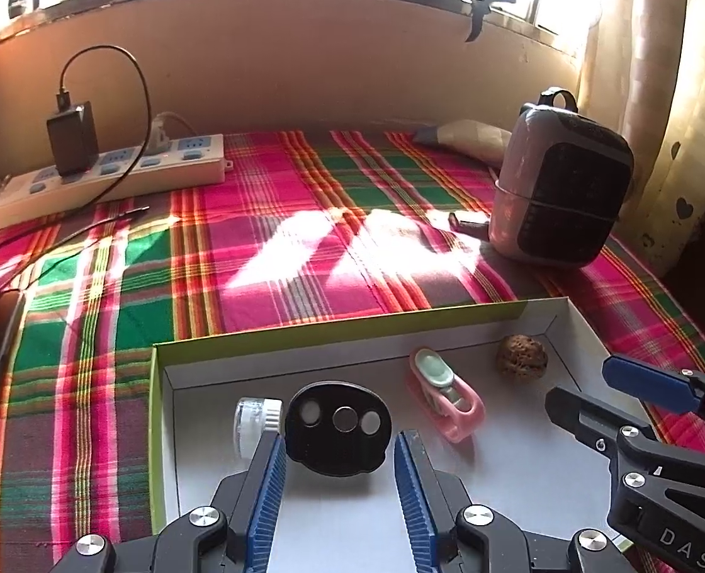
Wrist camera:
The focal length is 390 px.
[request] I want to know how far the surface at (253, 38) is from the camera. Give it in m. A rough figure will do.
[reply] 0.40
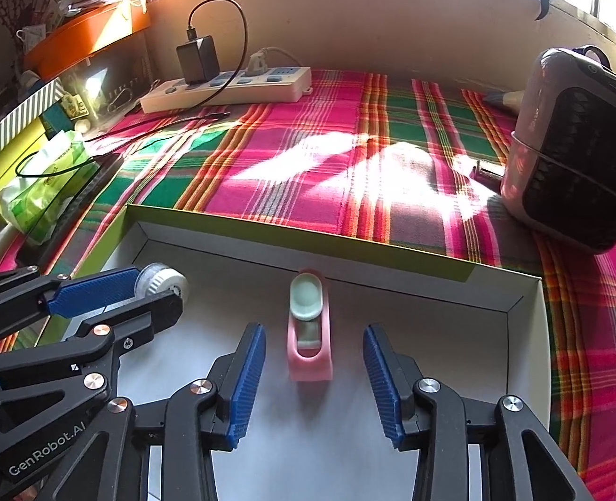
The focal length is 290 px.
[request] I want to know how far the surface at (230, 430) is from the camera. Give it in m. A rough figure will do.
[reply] 0.07
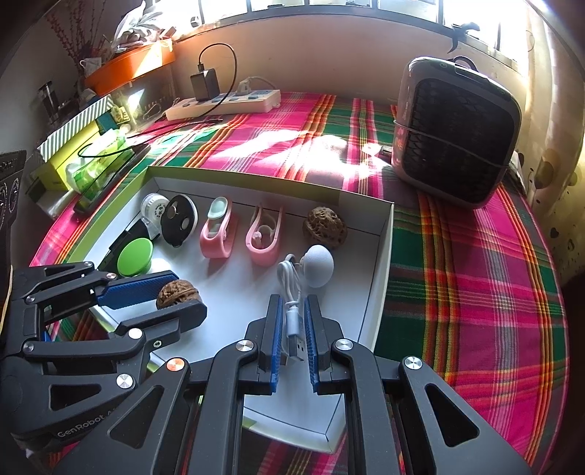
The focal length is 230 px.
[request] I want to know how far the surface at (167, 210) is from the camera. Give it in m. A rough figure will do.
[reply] 0.16
